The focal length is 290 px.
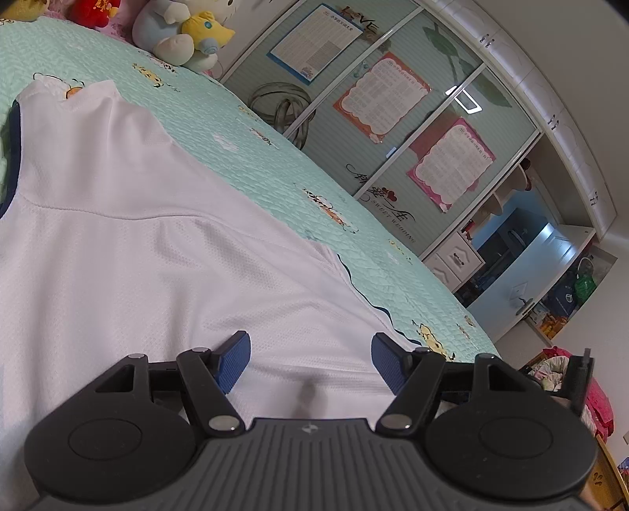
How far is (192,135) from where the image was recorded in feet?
1.10

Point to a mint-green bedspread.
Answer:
(274, 168)

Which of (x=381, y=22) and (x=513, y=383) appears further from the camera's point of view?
(x=381, y=22)

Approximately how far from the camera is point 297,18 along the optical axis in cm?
161.3

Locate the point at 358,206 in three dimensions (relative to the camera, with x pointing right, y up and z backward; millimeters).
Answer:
(179, 217, -1026)

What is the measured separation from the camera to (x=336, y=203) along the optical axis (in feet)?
2.39

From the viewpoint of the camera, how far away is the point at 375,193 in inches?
80.15

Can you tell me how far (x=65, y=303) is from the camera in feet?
0.26

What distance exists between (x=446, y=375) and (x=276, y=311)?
0.11m

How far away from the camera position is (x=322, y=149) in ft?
6.55

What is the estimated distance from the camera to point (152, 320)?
0.11 m

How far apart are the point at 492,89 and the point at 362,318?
7.783ft

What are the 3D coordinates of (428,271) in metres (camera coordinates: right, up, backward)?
(0.501, -0.019, -1.155)

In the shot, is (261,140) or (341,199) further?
(341,199)

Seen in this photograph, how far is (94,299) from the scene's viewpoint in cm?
9.1

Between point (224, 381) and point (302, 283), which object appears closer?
point (224, 381)

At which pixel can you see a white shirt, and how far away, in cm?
(137, 256), 12.6 cm

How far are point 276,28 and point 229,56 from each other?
1.376 feet

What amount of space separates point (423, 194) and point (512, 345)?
164.4 cm
